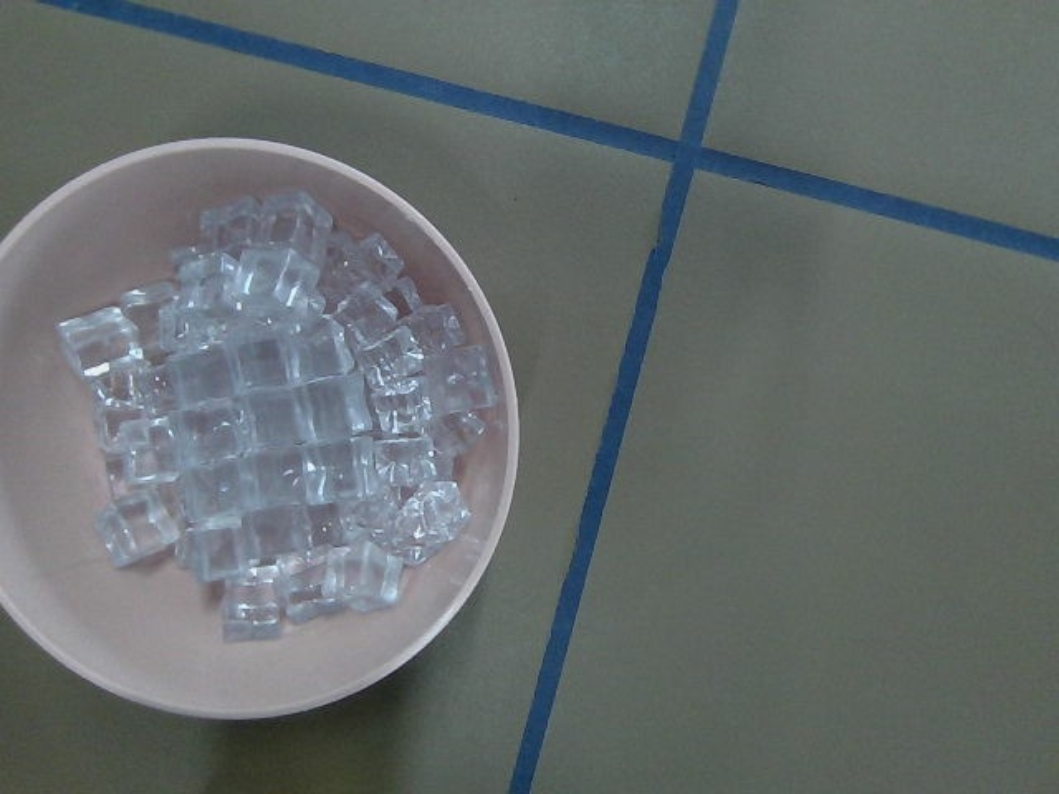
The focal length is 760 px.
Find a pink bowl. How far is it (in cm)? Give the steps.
Location: (472, 573)
Opposite edges: (259, 141), (259, 717)
Size in the image = 717 - 141 = 576 px
True size ≈ 19.9 cm
Depth = focal length * true size / size in the image = 760 * 19.9 / 576 = 26.3 cm
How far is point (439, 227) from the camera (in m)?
0.35
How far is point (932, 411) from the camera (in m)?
0.36
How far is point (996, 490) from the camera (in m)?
0.36
